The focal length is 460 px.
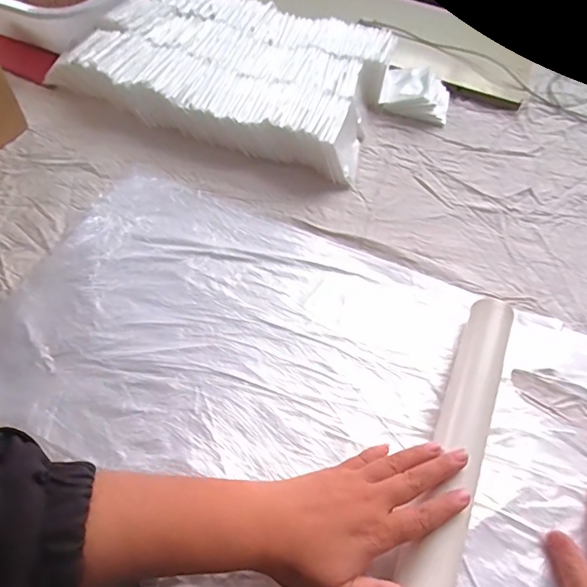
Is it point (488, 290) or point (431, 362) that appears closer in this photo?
point (431, 362)

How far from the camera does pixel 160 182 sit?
1.769 feet

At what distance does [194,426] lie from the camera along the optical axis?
37.8 centimetres

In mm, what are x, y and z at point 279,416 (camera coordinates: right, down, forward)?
(-12, 104, 389)

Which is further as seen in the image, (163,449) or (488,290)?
(488,290)

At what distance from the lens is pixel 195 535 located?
0.260 metres

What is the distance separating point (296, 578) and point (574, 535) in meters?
0.229

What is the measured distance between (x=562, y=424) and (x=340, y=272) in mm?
244

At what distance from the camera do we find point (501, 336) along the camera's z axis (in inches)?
16.55

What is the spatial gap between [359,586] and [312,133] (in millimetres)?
441

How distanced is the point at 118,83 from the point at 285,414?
0.441 meters

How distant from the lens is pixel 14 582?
8.36 inches

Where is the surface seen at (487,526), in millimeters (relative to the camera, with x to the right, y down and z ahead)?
(147, 177, 350)

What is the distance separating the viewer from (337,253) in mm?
501

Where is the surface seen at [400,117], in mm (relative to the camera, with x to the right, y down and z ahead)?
(150, -247, 658)

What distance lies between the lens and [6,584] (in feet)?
0.688

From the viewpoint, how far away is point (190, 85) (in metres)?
0.566

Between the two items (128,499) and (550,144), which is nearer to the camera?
(128,499)

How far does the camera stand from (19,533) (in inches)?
8.52

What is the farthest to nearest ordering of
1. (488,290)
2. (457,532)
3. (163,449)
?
(488,290), (163,449), (457,532)

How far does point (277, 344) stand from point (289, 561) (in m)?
0.193

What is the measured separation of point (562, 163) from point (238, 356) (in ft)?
1.658

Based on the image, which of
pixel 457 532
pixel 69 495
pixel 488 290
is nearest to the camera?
pixel 69 495
